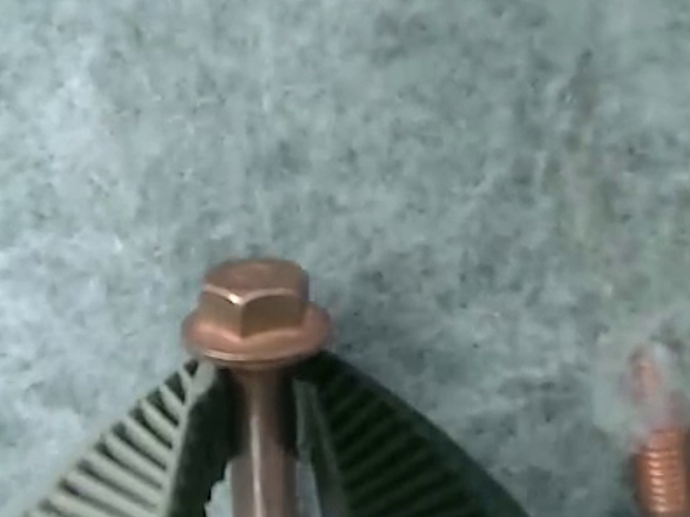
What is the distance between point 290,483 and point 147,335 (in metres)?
0.032

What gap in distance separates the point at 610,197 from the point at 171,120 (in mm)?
66

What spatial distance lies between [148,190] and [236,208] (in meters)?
0.013

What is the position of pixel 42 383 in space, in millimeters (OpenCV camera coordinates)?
(-47, 20, 122)

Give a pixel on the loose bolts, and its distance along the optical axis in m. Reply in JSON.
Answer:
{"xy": [669, 516], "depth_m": 0.123}

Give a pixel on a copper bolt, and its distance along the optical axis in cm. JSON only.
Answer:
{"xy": [258, 317], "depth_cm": 10.6}

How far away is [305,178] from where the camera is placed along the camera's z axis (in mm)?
118

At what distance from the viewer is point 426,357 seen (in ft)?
0.400

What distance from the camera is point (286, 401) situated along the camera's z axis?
0.373 ft

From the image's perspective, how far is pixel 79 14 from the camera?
114mm

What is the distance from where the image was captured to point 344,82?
0.115 m

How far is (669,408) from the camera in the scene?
0.123 metres

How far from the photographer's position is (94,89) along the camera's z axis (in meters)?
0.115

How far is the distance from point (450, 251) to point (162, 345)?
0.153ft

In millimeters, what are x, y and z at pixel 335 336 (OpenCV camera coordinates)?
(-1, 12, 122)

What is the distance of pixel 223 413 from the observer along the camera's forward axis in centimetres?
11.5
